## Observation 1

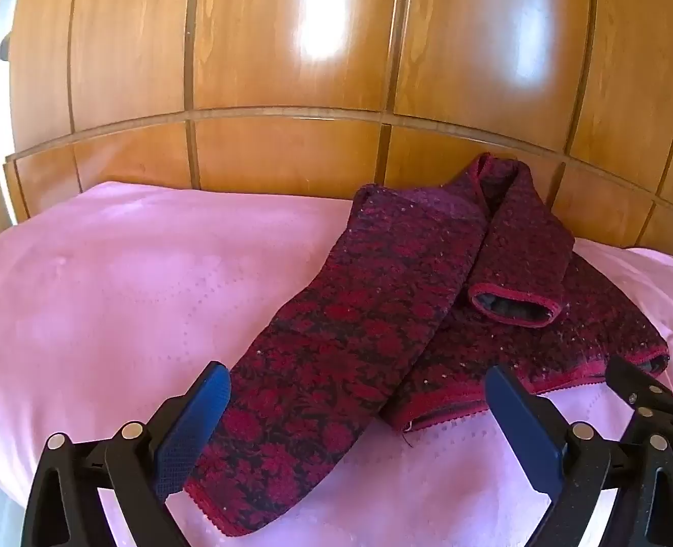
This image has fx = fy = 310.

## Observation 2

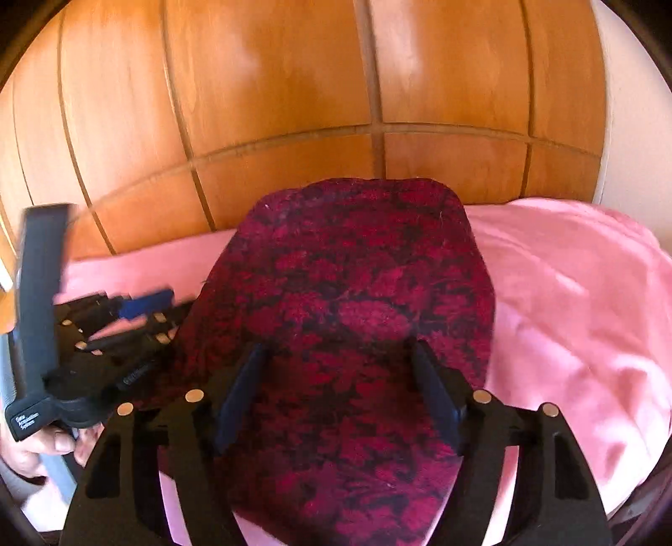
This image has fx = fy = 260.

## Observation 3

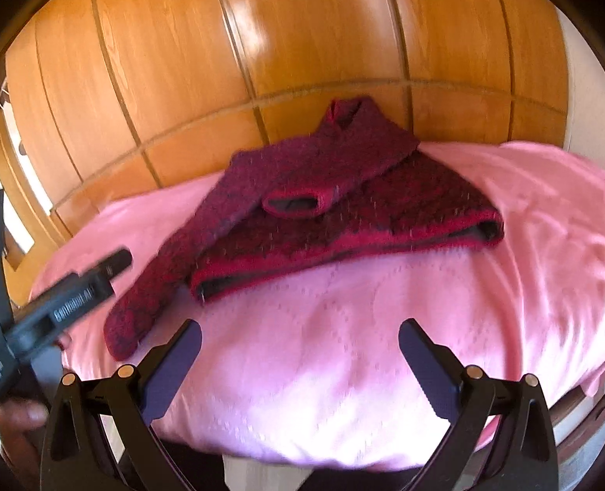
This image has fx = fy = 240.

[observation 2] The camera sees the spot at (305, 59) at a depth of 34.0 centimetres.
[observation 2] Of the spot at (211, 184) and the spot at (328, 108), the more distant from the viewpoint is the spot at (211, 184).
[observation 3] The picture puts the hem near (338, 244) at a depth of 21.7 centimetres.
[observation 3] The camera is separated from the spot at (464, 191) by 25.0 centimetres.
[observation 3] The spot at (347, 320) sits 20.1 centimetres from the camera.
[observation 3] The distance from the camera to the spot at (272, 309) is 22.5 centimetres.
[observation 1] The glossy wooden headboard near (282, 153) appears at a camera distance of 59.1 centimetres.
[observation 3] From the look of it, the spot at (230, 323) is 22.3 centimetres from the camera.
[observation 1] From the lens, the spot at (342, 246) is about 33.3 centimetres away.
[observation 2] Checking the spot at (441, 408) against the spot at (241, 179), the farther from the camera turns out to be the spot at (241, 179).
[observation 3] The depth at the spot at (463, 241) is 21.1 centimetres.
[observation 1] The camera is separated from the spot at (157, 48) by 43.1 centimetres.
